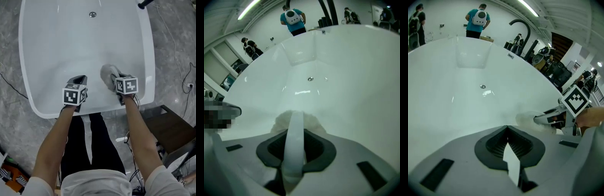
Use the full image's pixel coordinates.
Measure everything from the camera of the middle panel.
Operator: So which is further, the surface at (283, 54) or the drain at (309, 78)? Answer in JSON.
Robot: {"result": "surface at (283, 54)"}
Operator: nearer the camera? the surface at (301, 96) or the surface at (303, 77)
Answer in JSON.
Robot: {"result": "surface at (301, 96)"}
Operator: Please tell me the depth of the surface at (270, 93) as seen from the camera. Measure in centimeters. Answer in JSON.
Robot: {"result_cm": 55.8}
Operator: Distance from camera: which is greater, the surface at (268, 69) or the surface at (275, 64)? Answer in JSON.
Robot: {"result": "surface at (275, 64)"}
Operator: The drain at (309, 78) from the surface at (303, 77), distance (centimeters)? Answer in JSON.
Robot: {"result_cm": 9.5}
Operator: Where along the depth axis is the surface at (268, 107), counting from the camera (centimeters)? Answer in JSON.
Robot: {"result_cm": 50.9}
